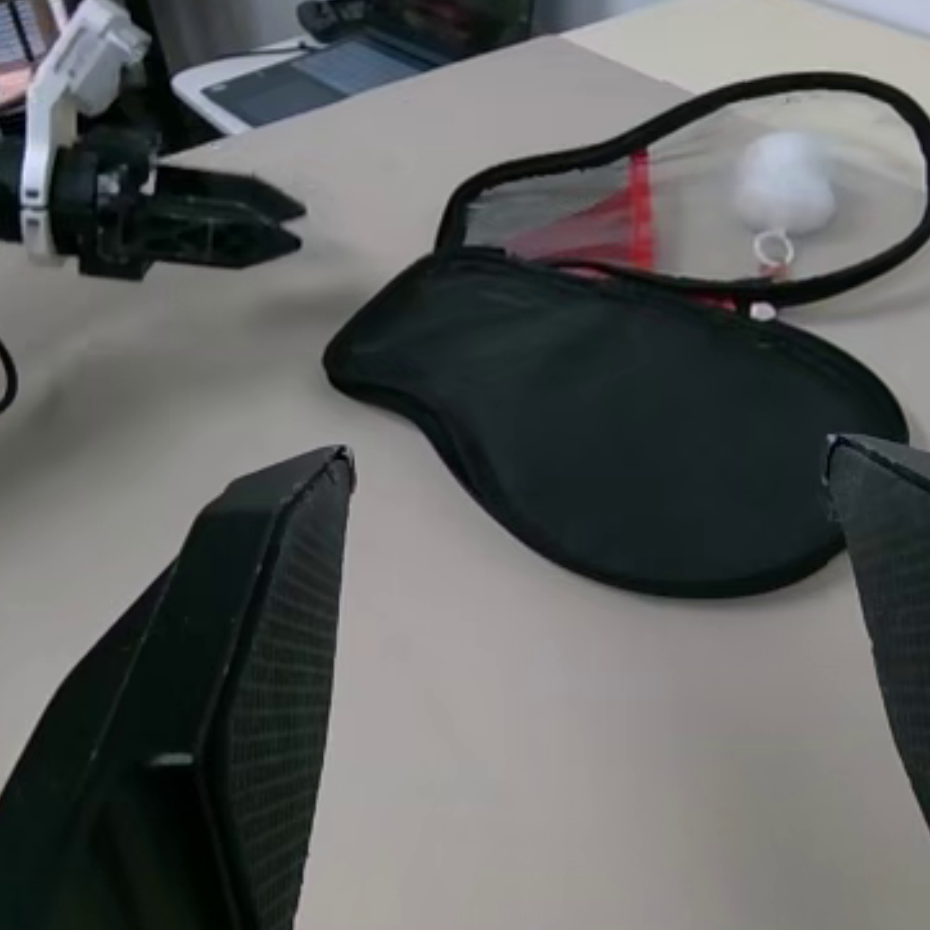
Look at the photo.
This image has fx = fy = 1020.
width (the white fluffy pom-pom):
5.1 centimetres
